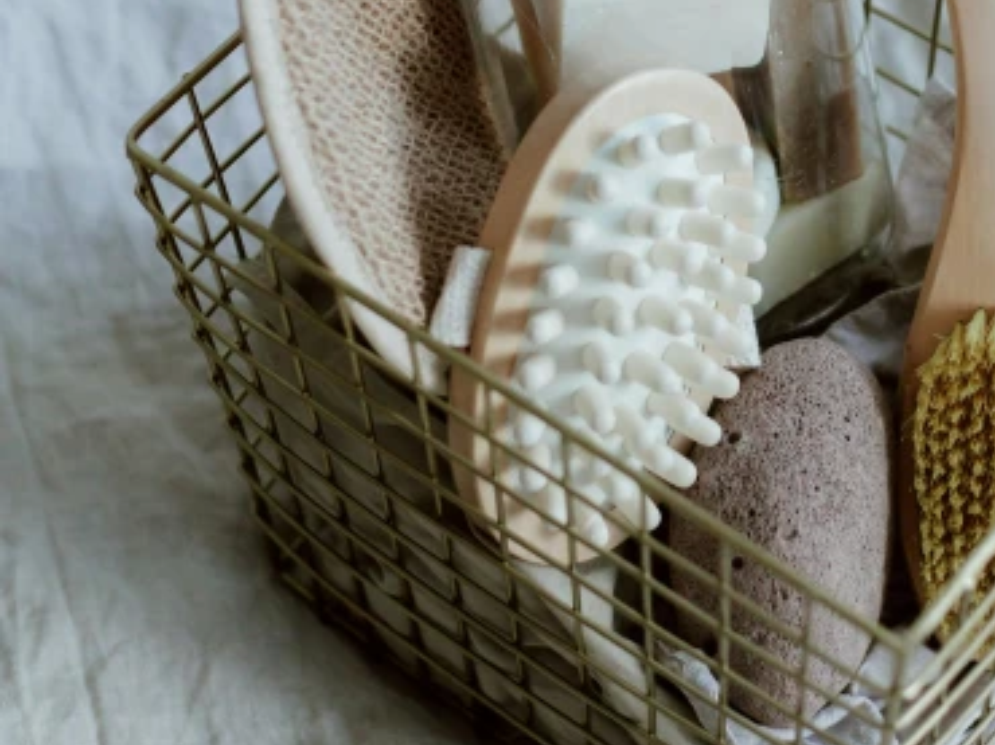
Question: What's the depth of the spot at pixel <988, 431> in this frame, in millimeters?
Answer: 809 millimeters.

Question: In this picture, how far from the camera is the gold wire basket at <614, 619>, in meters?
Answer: 0.810 meters.

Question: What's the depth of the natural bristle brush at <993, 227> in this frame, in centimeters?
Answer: 82.7 centimeters.

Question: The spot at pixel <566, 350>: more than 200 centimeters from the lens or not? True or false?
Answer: False.

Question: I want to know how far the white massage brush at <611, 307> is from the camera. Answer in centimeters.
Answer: 76.0 centimeters.

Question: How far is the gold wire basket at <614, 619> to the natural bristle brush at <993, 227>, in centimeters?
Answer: 13.6 centimeters.

